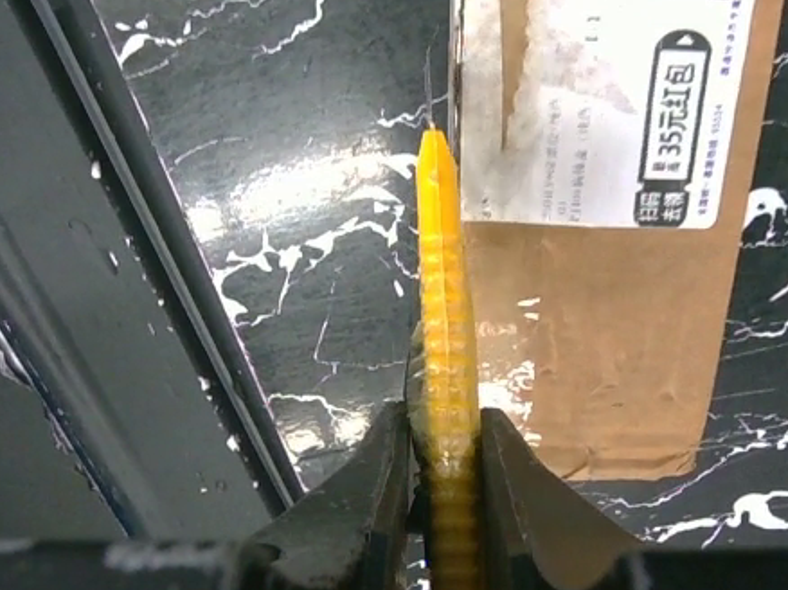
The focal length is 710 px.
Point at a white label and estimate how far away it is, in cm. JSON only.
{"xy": [628, 98], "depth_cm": 15.9}
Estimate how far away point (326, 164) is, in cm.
23.9
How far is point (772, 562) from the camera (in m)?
0.03
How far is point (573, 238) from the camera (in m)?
0.17
